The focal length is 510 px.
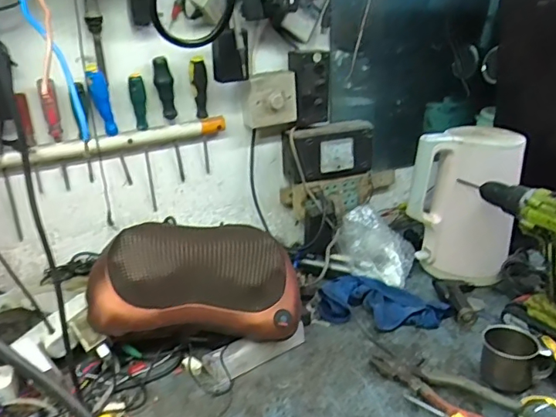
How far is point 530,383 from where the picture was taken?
2.190 feet

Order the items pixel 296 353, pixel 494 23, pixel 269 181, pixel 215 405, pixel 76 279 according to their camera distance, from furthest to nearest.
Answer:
pixel 494 23
pixel 269 181
pixel 76 279
pixel 296 353
pixel 215 405

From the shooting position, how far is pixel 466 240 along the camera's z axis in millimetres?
899

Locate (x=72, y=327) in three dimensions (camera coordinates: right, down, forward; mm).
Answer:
(-287, 167, 710)

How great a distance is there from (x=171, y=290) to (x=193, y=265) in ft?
0.15

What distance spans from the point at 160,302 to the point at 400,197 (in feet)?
2.07

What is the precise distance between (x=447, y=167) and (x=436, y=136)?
0.06m

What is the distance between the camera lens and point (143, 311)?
0.69 metres

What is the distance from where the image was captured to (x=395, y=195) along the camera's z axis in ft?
3.71

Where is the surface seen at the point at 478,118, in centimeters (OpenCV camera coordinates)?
(44.8, -20.1, 113.4)

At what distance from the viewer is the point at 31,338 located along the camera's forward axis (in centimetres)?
68.2

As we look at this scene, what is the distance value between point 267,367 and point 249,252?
170 millimetres

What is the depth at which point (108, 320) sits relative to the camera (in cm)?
67.5

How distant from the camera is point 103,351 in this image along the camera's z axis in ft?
2.28

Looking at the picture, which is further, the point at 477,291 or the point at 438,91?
the point at 438,91

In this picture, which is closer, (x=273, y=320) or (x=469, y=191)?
(x=273, y=320)

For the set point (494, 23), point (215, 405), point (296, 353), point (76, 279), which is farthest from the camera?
point (494, 23)

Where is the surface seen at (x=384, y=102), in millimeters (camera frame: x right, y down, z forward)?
(218, -218, 1040)

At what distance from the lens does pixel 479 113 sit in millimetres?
1131

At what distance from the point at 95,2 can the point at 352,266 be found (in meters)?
0.60

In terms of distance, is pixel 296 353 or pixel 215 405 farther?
pixel 296 353

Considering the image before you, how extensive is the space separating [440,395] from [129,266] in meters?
0.45

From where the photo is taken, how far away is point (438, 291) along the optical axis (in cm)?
87.1
